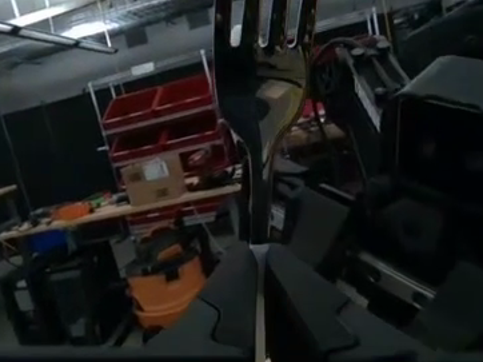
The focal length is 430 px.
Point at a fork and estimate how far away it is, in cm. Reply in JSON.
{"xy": [259, 70], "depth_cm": 10.3}
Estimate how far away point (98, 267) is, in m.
2.737
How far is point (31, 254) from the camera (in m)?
3.151
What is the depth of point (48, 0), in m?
4.397
